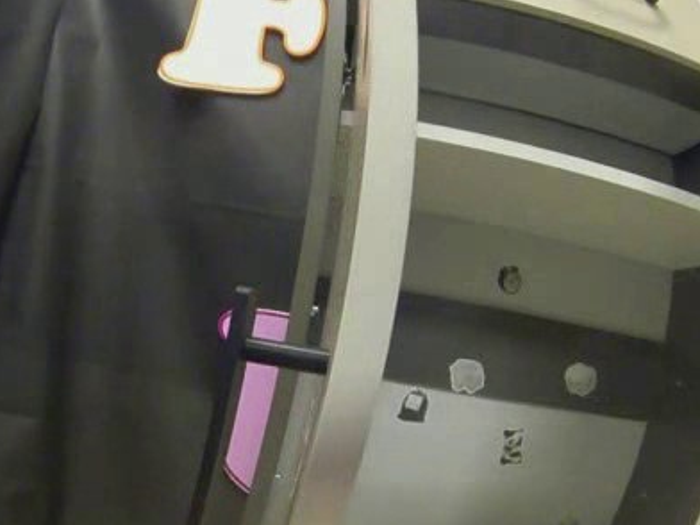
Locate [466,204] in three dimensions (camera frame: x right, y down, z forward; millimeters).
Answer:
(139, -76, 656)

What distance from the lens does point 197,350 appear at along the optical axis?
74.1 centimetres

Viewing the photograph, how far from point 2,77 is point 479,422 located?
859mm

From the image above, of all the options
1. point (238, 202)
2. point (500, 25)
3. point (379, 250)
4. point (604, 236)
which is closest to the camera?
point (379, 250)

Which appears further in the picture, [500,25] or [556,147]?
[556,147]

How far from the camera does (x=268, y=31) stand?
32.61 inches

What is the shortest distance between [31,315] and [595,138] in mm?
872

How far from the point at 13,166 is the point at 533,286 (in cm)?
75.9

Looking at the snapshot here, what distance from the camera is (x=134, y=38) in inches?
32.37

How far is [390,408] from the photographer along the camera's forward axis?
680mm

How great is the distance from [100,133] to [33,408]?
489mm

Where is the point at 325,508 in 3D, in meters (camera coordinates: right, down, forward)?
(-0.003, 0.077, 0.148)

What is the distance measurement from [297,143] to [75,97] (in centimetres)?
36.3

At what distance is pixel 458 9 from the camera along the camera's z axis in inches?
19.97

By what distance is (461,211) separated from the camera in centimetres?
68.8

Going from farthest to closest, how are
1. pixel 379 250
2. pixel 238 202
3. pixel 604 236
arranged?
1. pixel 238 202
2. pixel 604 236
3. pixel 379 250

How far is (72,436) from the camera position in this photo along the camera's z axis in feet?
2.325

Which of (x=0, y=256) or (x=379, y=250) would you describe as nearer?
(x=379, y=250)

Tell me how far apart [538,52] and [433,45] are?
0.120m

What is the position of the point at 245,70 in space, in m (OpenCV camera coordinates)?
(-0.135, -0.329, 0.811)

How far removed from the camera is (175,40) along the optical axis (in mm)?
824

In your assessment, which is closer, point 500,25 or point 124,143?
point 500,25

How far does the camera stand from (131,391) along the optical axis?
2.384 feet
